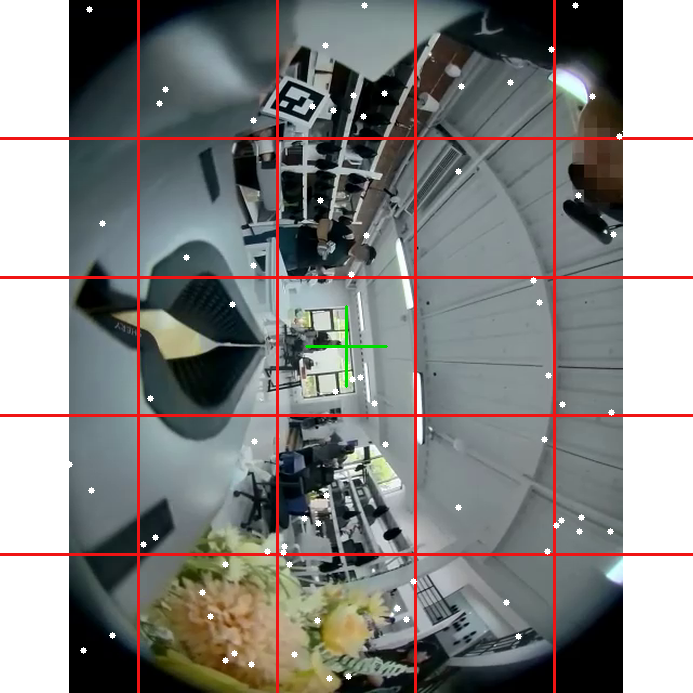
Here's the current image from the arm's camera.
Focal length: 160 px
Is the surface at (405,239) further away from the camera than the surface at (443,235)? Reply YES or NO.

YES

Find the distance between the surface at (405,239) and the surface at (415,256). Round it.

0.4 m

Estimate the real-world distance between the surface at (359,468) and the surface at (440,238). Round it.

4.4 m

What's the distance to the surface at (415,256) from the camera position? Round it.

2.6 m

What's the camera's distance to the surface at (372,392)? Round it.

5.0 m

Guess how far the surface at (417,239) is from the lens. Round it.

2.5 m

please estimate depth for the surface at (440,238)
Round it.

2.0 m

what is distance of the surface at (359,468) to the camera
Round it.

3.0 m

